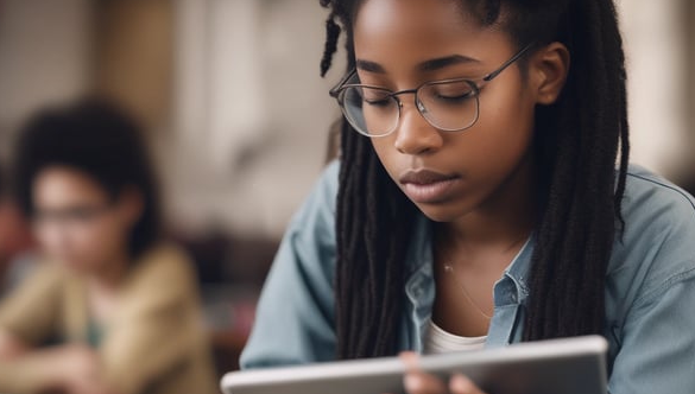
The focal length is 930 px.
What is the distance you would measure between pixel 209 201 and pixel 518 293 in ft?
13.9

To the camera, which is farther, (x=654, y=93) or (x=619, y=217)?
(x=654, y=93)

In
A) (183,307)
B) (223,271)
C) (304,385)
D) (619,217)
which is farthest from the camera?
(223,271)

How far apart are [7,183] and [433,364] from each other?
2.38m

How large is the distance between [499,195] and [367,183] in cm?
19

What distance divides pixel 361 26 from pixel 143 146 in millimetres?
1654

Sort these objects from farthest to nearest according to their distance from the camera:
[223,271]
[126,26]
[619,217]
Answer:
1. [126,26]
2. [223,271]
3. [619,217]

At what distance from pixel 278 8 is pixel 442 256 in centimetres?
434

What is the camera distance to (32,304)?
251 cm

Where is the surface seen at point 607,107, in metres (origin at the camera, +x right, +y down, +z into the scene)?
(0.33, -0.11, 1.19)

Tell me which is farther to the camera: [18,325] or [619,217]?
[18,325]

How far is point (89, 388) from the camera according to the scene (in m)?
2.36

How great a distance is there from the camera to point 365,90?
1.16 metres

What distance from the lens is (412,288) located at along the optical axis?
4.35ft

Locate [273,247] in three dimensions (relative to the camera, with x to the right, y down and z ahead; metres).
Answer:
(-0.38, 0.26, 4.78)

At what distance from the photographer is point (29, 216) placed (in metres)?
2.72

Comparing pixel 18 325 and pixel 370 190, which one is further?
pixel 18 325

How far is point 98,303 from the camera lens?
2476mm

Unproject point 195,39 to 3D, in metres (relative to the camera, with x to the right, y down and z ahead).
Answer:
(-0.89, -0.92, 5.47)

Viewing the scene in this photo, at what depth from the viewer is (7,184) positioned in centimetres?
300

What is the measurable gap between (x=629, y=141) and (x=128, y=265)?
65.1 inches

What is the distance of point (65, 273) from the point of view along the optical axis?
2499 millimetres

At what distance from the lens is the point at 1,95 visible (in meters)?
5.18
